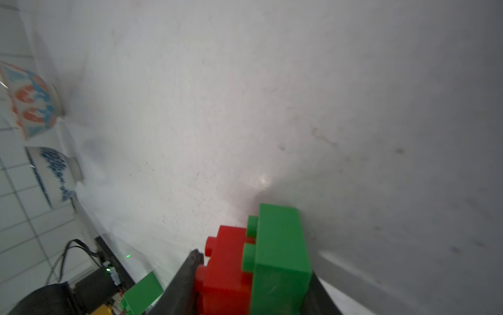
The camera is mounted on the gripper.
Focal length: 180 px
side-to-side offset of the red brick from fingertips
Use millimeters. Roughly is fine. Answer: 8 to the left
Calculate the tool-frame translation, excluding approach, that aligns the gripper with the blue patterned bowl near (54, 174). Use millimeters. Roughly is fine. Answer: 357 to the left and 85 down
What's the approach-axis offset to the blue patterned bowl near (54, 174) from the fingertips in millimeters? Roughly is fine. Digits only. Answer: 214
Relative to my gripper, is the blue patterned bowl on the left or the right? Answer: left
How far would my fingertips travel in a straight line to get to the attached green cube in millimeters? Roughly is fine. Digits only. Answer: 41
